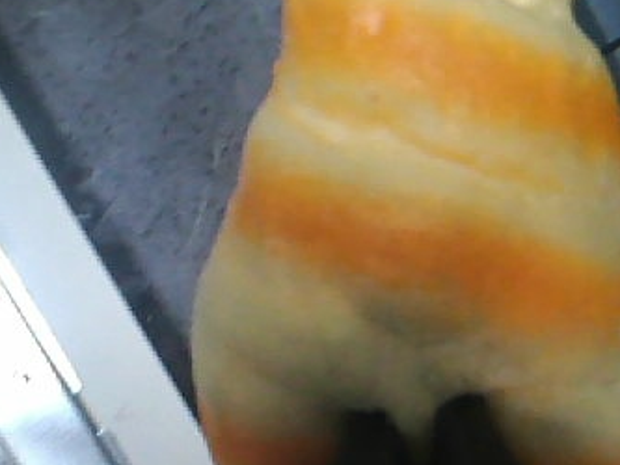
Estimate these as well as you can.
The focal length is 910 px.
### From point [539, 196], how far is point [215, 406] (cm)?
5.5 cm

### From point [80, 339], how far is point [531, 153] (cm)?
14.9 cm

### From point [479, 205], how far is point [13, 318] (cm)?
15.2 cm

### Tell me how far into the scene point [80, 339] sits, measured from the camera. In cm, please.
23.3 cm

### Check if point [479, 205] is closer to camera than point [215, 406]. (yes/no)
yes

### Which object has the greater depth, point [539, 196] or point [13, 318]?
point [13, 318]

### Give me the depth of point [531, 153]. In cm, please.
11.6 cm

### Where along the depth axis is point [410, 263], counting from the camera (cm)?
11.2 cm

